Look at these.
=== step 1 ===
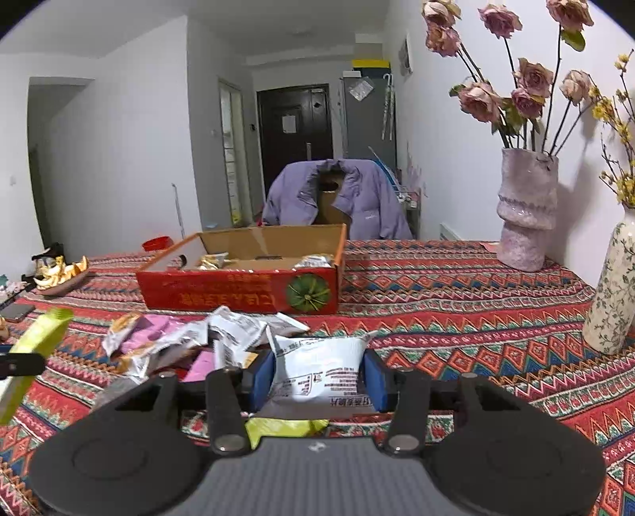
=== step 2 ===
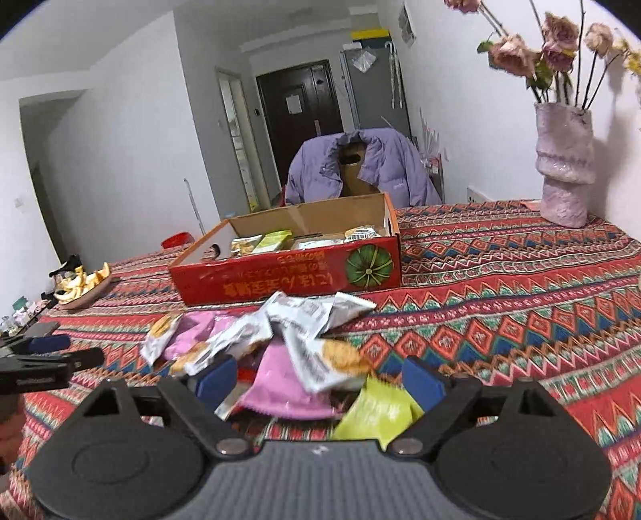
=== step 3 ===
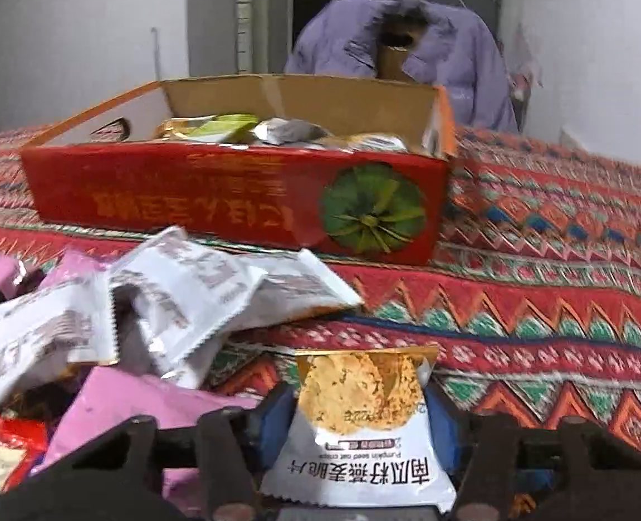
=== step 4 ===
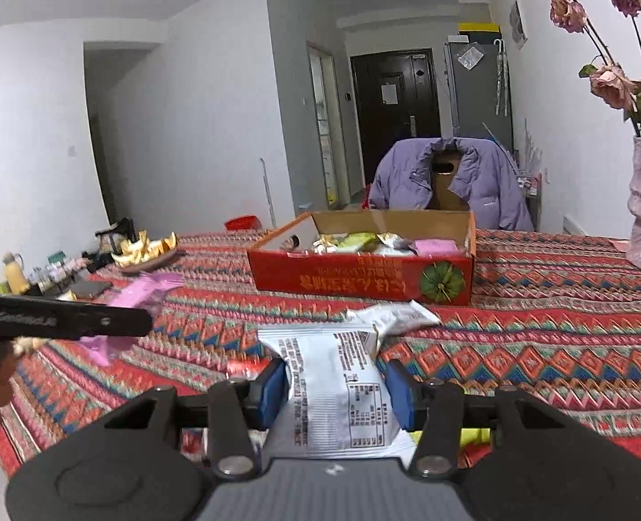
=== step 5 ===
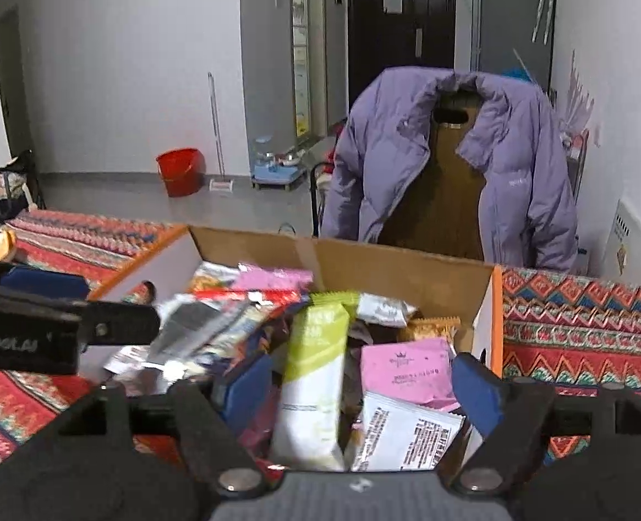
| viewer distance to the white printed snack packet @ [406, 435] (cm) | 22.3 |
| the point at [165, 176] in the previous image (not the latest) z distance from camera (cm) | 347.9 |
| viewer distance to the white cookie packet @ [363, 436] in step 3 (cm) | 11.5 |
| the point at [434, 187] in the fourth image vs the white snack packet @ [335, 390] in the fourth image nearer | white snack packet @ [335, 390] in the fourth image |
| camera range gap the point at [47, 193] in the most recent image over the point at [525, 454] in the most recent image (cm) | 311.6 |
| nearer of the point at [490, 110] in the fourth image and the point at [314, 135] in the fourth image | point at [490, 110] in the fourth image |
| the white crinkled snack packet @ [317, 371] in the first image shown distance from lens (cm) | 12.5 |
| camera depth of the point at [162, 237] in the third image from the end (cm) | 20.1 |
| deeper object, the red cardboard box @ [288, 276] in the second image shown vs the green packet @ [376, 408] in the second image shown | red cardboard box |
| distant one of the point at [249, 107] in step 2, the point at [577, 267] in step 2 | point at [249, 107] in step 2 |
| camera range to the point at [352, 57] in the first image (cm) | 350.0 |
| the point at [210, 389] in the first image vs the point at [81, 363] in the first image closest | point at [210, 389] in the first image |
